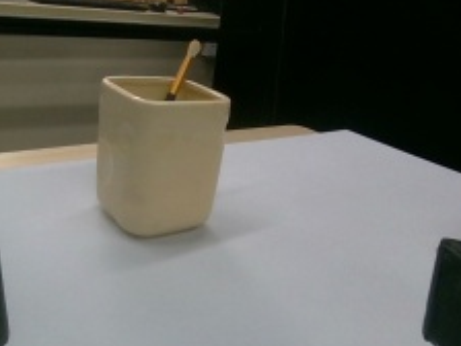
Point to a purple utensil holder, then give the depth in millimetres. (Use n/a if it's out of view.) n/a
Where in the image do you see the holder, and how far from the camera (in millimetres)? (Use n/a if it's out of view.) (163, 155), 313 millimeters
